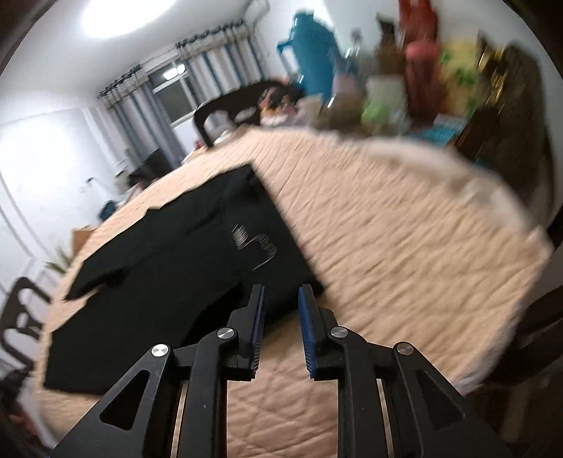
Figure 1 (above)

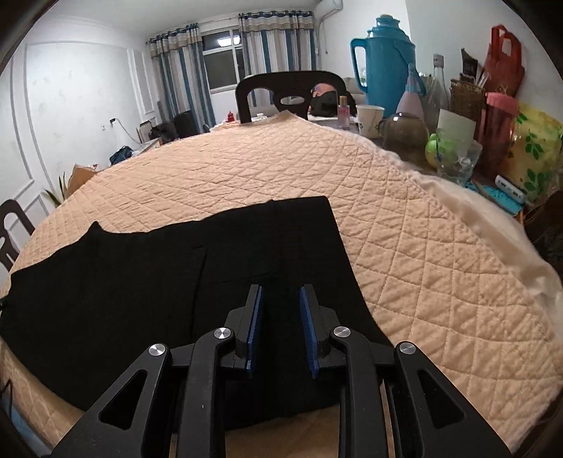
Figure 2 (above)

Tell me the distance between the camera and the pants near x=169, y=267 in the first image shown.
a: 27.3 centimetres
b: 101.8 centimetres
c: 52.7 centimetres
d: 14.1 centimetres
a: 27.3 centimetres
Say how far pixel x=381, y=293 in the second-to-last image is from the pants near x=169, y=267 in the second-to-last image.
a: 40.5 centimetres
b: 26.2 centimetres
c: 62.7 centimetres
b: 26.2 centimetres
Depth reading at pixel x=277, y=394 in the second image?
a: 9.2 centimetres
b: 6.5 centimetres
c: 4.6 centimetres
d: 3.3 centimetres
a: 9.2 centimetres
